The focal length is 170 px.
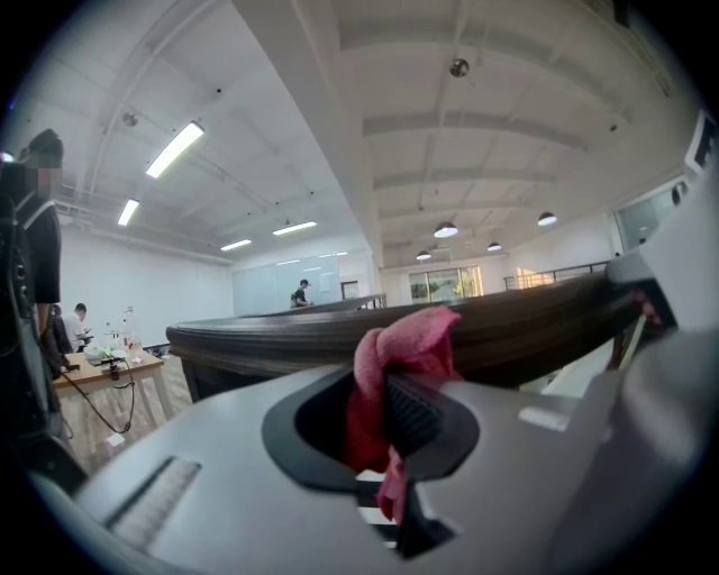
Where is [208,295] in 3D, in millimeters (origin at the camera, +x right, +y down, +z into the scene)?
(-4982, 566, 4384)

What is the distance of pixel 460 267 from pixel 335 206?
16.521ft

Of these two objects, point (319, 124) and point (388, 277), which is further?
point (388, 277)

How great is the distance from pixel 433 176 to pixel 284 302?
527.4 cm

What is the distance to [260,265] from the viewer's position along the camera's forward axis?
5156mm

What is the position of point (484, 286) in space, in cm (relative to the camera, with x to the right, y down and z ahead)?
(487.4, 32.9, 579.8)

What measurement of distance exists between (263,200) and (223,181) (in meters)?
1.117

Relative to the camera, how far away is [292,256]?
5.079 metres

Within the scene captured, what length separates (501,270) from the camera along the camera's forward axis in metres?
5.797

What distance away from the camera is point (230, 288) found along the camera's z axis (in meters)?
5.301

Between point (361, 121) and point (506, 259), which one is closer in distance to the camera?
point (361, 121)

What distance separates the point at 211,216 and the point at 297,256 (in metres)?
2.794

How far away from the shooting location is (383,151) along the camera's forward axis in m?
2.808

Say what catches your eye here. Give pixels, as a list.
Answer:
- handrail (247, 344)
- cloth (403, 344)

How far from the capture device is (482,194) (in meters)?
4.116

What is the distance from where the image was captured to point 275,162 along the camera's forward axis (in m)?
2.649

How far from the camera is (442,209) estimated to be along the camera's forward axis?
4719 millimetres

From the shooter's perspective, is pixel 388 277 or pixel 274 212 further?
pixel 388 277
